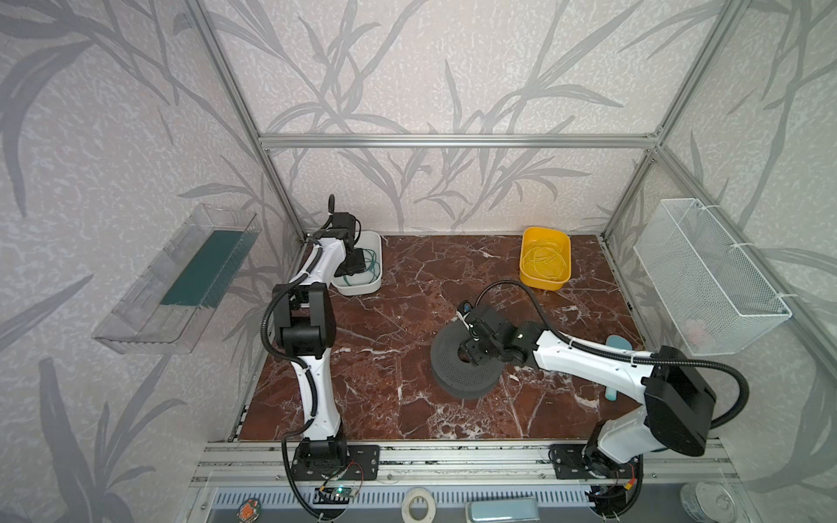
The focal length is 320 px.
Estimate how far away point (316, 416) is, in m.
0.626
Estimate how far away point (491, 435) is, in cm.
79.6
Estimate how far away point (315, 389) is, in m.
0.610
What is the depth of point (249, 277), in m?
0.957
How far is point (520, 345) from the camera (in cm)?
58.6
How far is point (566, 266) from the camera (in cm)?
106.2
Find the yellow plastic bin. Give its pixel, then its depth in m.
(545, 261), 1.134 m
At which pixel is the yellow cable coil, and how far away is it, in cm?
(547, 258), 113.5 cm
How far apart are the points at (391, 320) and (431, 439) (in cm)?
35.6
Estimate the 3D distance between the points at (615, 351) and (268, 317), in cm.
54.5
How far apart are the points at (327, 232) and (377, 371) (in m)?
0.411
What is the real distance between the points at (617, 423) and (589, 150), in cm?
79.3
